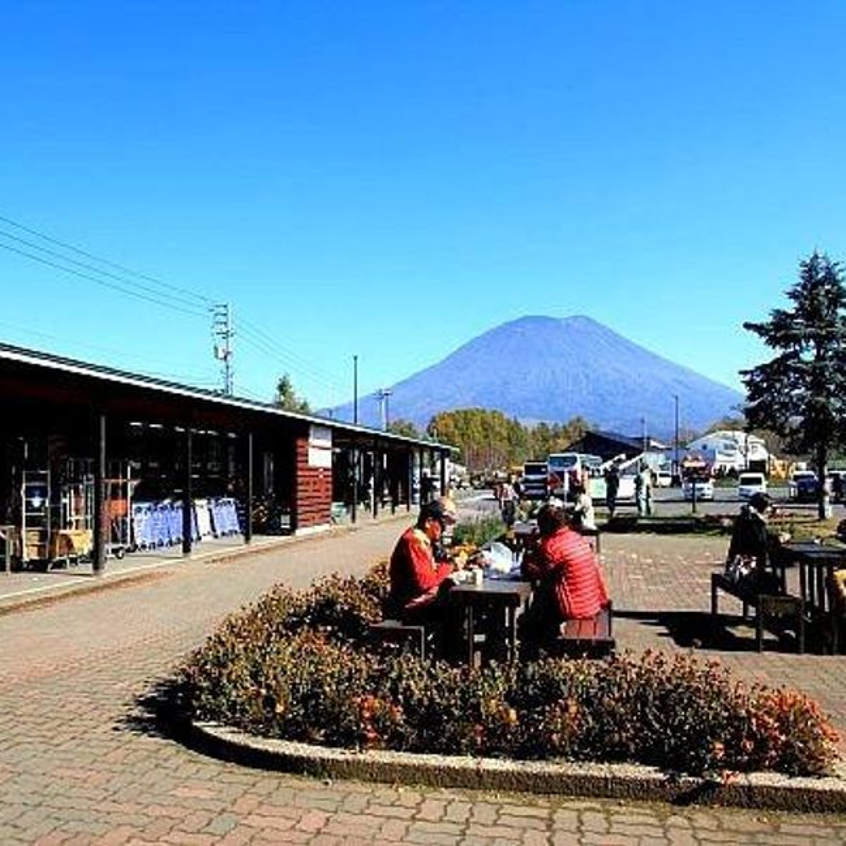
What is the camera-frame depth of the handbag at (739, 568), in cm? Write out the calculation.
Opposite edges: (725, 566), (756, 566)
Real span across the line of sight ≈ 31.4 cm
Span in pixels = 756 - 725 = 31 px
Focal length ≈ 1080 px
Distance from the camera = focal length × real span / span in pixels = 1080 × 31.4 / 31 = 1093.9 cm
